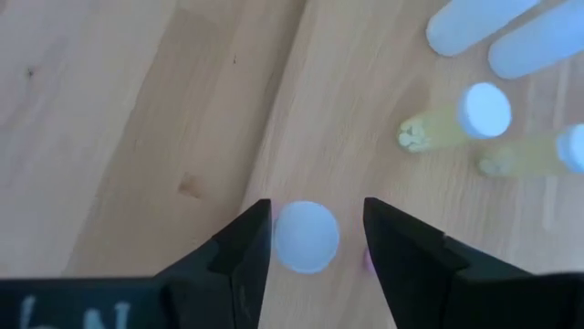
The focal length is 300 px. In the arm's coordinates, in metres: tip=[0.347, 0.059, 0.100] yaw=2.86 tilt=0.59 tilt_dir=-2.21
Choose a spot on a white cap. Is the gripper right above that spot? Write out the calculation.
White cap: at (307, 228)
Where the gripper would land: (319, 213)
Offset right in the picture ≈ -0.005 m
Offset up in the picture ≈ -0.005 m
Picture right, in the arm's axes = (cos(yaw), sin(yaw)) = (cos(2.86), sin(2.86)) = (-0.961, 0.278)
Picture up, in the arm's axes = (-sin(yaw), cos(yaw)) = (-0.278, -0.961)
Move = offset right · picture right + offset up · picture up = -0.005 · (-0.961, 0.278) + (-0.005) · (-0.278, -0.961) = (0.006, 0.003) m
New position = tip + move = (0.347, 0.059) + (0.006, 0.003) = (0.353, 0.062) m
Distance to move = √(0.006² + 0.003²) = 0.007 m
Lined up (within 0.02 m)? 0.007 < 0.02, so yes
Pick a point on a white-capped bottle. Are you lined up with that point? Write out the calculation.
White-capped bottle: at (546, 40)
Where the gripper would land: (319, 213)
Offset right in the picture ≈ 0.160 m
Offset up in the picture ≈ 0.111 m
Picture right, in the arm's axes = (cos(yaw), sin(yaw)) = (cos(2.86), sin(2.86)) = (-0.961, 0.278)
Picture up, in the arm's axes = (-sin(yaw), cos(yaw)) = (-0.278, -0.961)
Move = offset right · picture right + offset up · picture up = 0.160 · (-0.961, 0.278) + 0.111 · (-0.278, -0.961) = (-0.185, -0.062) m
New position = tip + move = (0.347, 0.059) + (-0.185, -0.062) = (0.162, -0.003) m
Distance to move = √((-0.185)² + (-0.062)²) = 0.195 m
Lined up (within 0.02 m)? 0.195 ≥ 0.02, so no
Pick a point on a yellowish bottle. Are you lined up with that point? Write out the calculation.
Yellowish bottle: at (477, 120)
Where the gripper would land: (319, 213)
Offset right in the picture ≈ 0.079 m
Offset up in the picture ≈ 0.044 m
Picture right, in the arm's axes = (cos(yaw), sin(yaw)) = (cos(2.86), sin(2.86)) = (-0.961, 0.278)
Picture up, in the arm's axes = (-sin(yaw), cos(yaw)) = (-0.278, -0.961)
Move = offset right · picture right + offset up · picture up = 0.079 · (-0.961, 0.278) + 0.044 · (-0.278, -0.961) = (-0.088, -0.020) m
New position = tip + move = (0.347, 0.059) + (-0.088, -0.020) = (0.259, 0.039) m
Distance to move = √((-0.088)² + (-0.020)²) = 0.090 m
Lined up (within 0.02 m)? 0.090 ≥ 0.02, so no
